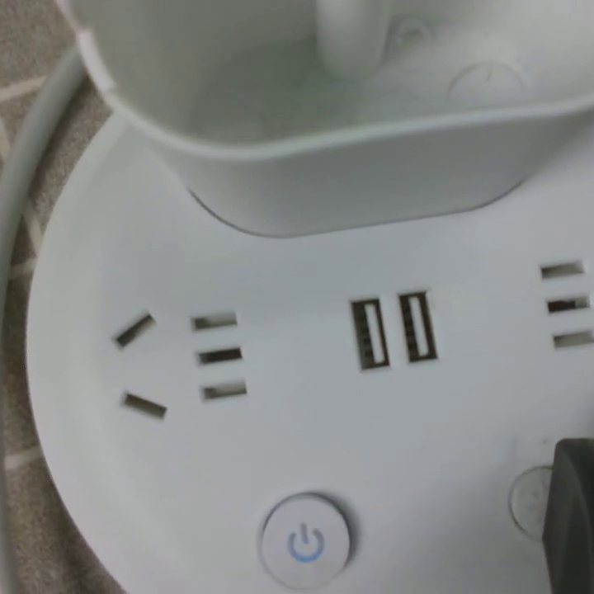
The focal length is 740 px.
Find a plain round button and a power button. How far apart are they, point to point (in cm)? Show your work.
Plain round button: at (530, 499), depth ≈ 12.9 cm
Power button: at (304, 541), depth ≈ 12.8 cm
Gap in the image plane ≈ 4.0 cm
Depth gap = 12.9 - 12.8 = 0.1 cm
Total distance = sqrt(gap in the image plane^2 + depth gap^2) = sqrt(4.0^2 + 0.1^2) = 4.0 cm
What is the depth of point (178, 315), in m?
0.133
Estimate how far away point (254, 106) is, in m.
0.137
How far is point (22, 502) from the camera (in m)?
0.160
